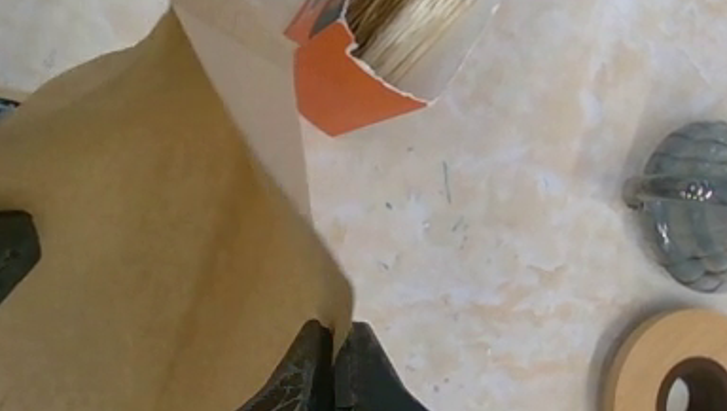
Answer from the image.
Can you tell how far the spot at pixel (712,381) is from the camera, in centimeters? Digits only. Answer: 51.2
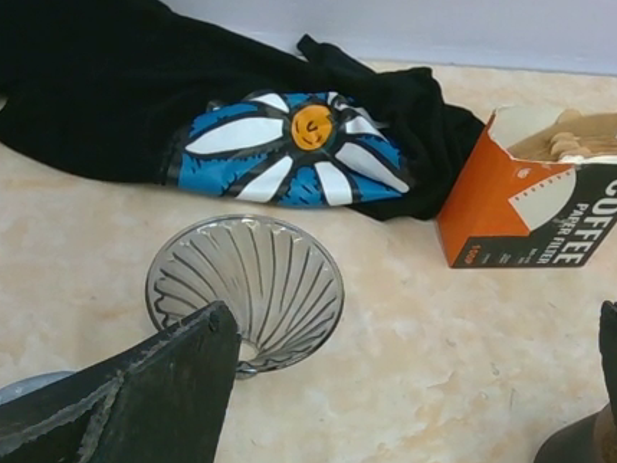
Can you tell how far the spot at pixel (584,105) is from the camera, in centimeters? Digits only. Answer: 71.7
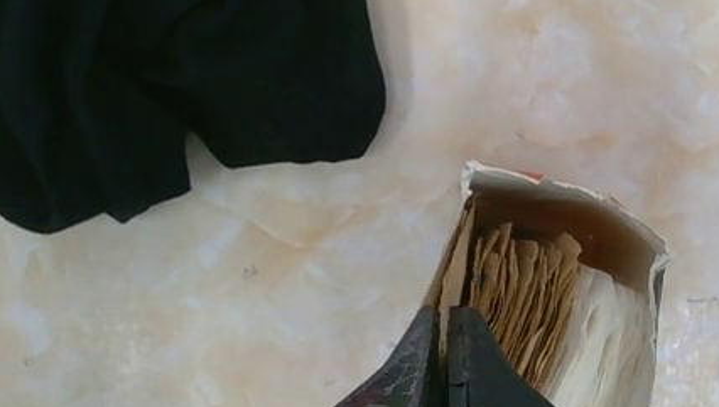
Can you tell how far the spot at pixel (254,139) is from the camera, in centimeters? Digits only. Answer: 29.6
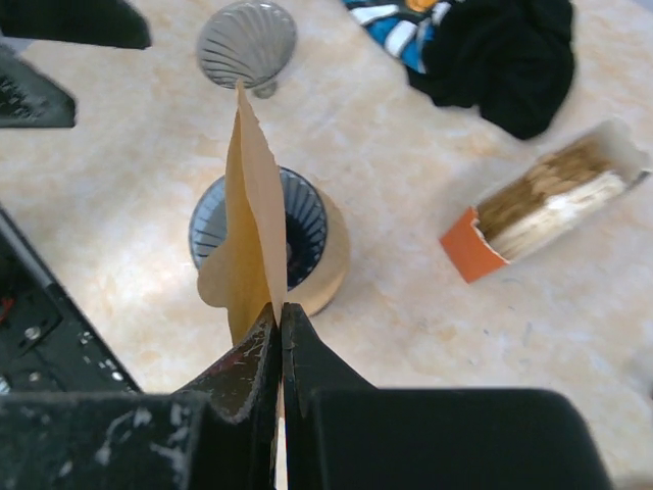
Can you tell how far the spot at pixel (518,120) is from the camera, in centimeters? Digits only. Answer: 48.4
